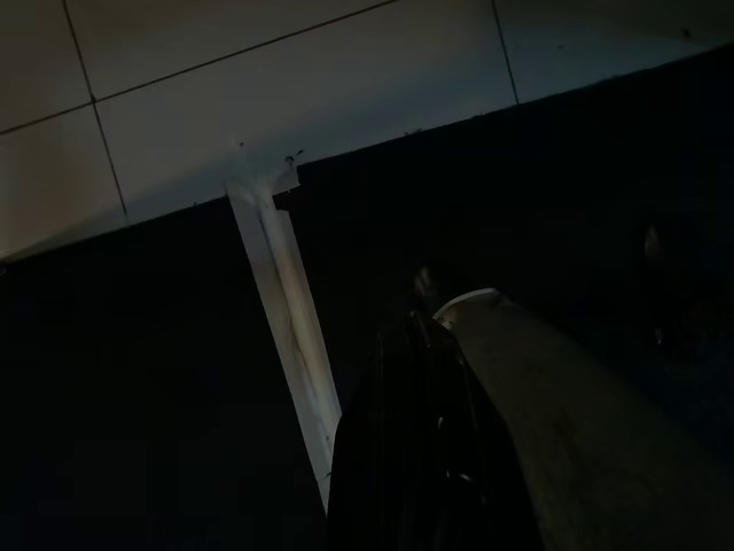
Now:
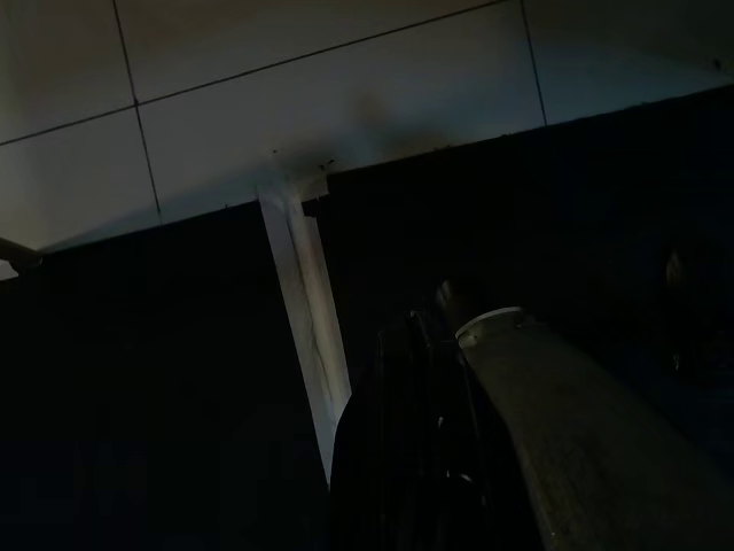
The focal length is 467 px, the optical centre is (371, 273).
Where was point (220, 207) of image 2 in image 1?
[189, 205]
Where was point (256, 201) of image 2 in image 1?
[225, 197]
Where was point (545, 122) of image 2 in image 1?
[517, 100]
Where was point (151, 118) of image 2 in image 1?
[110, 116]
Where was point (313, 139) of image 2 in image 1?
[280, 129]
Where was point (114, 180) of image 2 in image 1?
[75, 183]
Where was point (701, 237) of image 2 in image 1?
[677, 210]
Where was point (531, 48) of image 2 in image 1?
[499, 25]
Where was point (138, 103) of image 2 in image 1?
[95, 100]
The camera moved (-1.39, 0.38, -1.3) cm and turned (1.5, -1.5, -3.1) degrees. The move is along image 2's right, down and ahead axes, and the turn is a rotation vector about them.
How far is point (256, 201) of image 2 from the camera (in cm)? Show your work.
Match in image 1: (225, 197)
Lens distortion: small
Corrected for the turn = (225, 197) rotated by (-1.5, 1.5, 3.1) degrees = (243, 203)
Disparity in x = 243 - 256 = -13 px
Pixels from centre = 243 - 371 = -128 px
Depth = (focal length * move right - pixels from centre * move ahead) / disparity = (467 * (-1.39) - (-128) * (-1.3)) / (-13) = (-649.13 - 166.4) / (-13) = -815.53 / (-13) = 62.7 cm
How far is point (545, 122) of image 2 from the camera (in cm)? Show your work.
Match in image 1: (517, 100)
Lens distortion: small
Corrected for the turn = (517, 100) rotated by (-1.5, 1.5, 3.1) degrees = (538, 121)
Disparity in x = 538 - 545 = -7 px, too small to triangulate
Estimated depth ~ 59.7 cm
